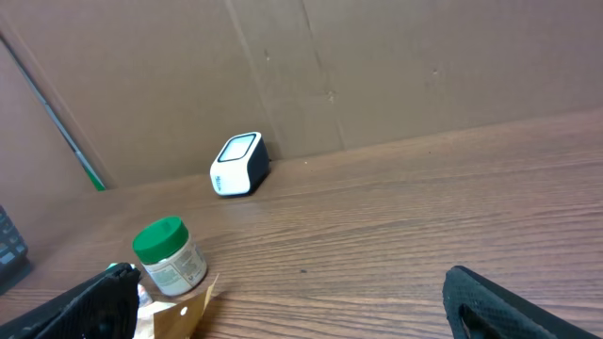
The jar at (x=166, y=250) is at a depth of 0.367 m.
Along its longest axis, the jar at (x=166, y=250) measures 0.100 m.
